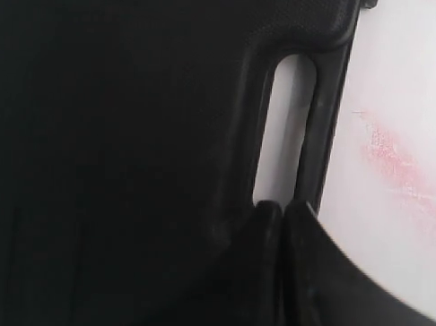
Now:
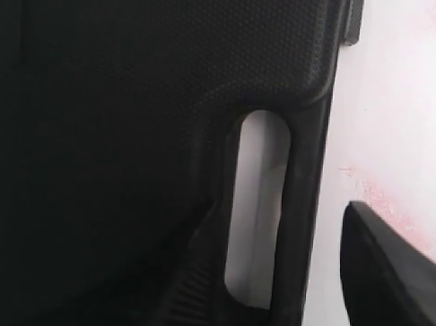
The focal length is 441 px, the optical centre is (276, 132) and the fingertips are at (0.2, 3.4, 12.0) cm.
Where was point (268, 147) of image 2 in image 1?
[296, 87]
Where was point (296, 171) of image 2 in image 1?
[319, 102]
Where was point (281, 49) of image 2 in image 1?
out of view
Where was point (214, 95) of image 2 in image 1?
[261, 32]
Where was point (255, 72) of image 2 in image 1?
[294, 16]
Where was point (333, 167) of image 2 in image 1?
[348, 110]
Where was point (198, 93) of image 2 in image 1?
[248, 29]
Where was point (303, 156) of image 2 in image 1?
[326, 89]
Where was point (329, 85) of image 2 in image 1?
[351, 33]
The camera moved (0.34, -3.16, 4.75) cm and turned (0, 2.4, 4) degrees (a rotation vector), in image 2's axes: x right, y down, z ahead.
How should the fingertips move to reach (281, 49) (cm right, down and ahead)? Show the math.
Match in image 1: out of view, so can't triangulate
Depth ~ 14.8 cm
Right of the camera = (x - centre x) * depth / focal length = (281 - 276) * 14.8 / 441 = 0.2 cm
Down from the camera = (y - centre y) * depth / focal length = (49 - 132) * 14.8 / 441 = -2.8 cm
Offset = (right, down, depth) - fingertips = (0.2, -2.8, 14.8) - (0.2, 3.4, 12.0) = (0.0, -6.2, 2.8) cm
Between the fingers? no
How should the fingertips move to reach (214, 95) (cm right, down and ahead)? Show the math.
Match in image 1: (261, 32)
Lens distortion: small
Without the rotation = (261, 32) rotated by (0, -2.4, -4) degrees = (236, 34)
Disparity in y = 34 - 95 = -61 px
Pixels from centre = 34 - 132 = -98 px
Depth = (focal length * move down - pixels from centre * move ahead) / disparity = (441 * (-3.16) - (-98) * 4.75) / (-61) = (-1393.56 - (-465.5)) / (-61) = -928.06 / (-61) = 15.2 cm
Right of the camera = (x - centre x) * depth / focal length = (214 - 276) * 15.2 / 441 = -2.1 cm
Down from the camera = (y - centre y) * depth / focal length = (95 - 132) * 15.2 / 441 = -1.3 cm
Offset = (right, down, depth) - fingertips = (-2.1, -1.3, 15.2) - (0.2, 3.4, 12.0) = (-2.3, -4.7, 3.2) cm
Between the fingers? no
